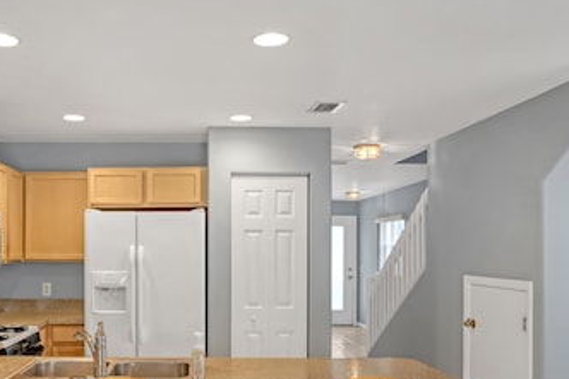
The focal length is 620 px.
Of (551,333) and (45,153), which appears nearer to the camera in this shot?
(551,333)

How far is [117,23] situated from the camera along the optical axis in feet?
8.07

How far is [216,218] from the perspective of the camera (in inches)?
184

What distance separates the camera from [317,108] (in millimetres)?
4101

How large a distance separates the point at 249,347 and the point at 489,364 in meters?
1.65

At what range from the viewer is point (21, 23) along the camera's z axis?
240 centimetres

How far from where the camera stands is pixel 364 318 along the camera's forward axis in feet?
36.4

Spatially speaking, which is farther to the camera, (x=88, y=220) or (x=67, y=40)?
(x=88, y=220)

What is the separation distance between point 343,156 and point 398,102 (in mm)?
2152

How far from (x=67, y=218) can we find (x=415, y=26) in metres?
3.22

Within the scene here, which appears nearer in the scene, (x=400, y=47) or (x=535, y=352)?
(x=400, y=47)

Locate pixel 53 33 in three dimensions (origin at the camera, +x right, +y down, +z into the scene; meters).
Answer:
(-0.96, -0.65, 2.53)

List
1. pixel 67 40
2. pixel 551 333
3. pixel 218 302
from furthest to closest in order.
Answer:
1. pixel 218 302
2. pixel 551 333
3. pixel 67 40

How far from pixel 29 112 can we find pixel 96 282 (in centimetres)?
129

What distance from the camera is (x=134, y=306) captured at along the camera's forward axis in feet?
14.2

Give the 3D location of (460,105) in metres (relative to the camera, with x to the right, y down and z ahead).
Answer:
(1.08, -0.52, 4.21)

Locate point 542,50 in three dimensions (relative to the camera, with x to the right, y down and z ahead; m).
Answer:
(1.14, -0.62, 3.10)

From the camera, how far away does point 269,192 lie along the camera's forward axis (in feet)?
15.6

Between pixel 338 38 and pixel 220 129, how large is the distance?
2001mm

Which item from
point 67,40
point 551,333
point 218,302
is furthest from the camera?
point 218,302

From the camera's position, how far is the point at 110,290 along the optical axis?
436 cm

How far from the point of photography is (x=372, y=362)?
303 centimetres

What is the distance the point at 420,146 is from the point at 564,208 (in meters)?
1.90
